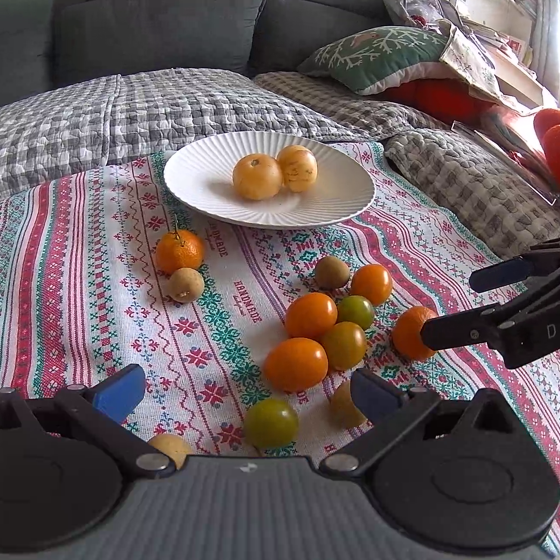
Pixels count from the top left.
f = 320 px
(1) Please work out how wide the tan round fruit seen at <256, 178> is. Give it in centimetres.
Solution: About 5.0 centimetres across.
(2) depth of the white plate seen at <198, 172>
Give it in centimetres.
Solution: It's 32.3 centimetres away.
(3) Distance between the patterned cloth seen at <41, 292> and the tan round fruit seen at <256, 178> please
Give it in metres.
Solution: roughly 0.221 metres
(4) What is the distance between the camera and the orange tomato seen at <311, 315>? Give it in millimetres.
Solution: I'd estimate 202 millimetres.
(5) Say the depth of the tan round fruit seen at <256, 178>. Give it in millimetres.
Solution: 298 millimetres from the camera.
